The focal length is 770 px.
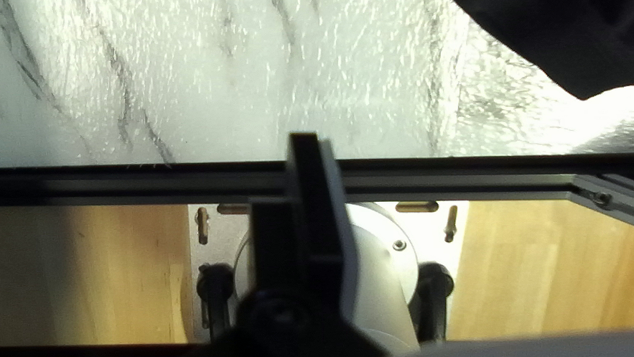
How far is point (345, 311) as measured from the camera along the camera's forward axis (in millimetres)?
112

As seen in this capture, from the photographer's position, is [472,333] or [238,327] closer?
[238,327]

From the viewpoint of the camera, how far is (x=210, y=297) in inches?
21.25

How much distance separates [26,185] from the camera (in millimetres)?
480

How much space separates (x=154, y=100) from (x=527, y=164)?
241 mm

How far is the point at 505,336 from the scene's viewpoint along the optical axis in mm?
598

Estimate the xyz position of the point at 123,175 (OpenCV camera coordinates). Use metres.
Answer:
(-0.125, -0.002, 0.490)

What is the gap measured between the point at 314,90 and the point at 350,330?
38.3cm

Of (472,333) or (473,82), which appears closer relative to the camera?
(473,82)

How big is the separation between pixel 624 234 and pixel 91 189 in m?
0.360

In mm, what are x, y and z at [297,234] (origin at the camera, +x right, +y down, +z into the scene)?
(-3, 8, 115)

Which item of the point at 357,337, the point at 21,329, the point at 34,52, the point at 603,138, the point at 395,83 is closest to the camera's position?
the point at 357,337

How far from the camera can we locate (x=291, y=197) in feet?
0.401

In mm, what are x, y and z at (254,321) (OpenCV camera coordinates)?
(-8, 18, 100)

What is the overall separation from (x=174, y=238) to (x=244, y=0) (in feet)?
0.582

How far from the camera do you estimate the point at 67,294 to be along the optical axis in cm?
54.7

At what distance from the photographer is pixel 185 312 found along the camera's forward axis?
56.4 cm

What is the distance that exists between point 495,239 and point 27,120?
32.2 centimetres

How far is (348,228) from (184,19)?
1.156 feet

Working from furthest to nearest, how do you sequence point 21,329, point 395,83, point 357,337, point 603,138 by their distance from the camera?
point 21,329, point 603,138, point 395,83, point 357,337

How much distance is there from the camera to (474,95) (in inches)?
19.23

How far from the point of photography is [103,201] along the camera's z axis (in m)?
0.489

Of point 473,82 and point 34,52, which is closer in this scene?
point 34,52
